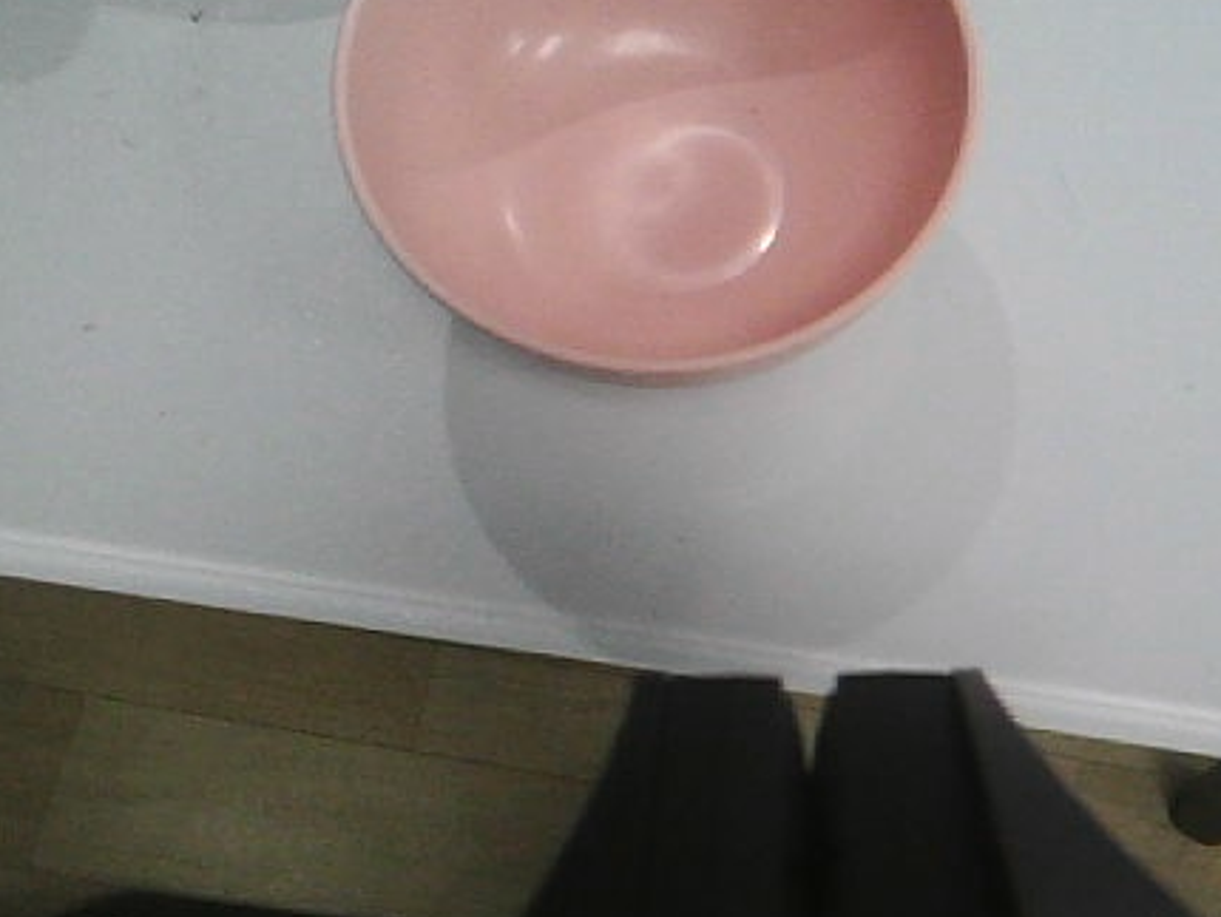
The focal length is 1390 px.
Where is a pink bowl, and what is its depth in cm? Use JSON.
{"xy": [657, 78], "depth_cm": 35.5}
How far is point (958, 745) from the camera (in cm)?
9.9
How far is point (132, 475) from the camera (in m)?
0.326
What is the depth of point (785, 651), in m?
0.317
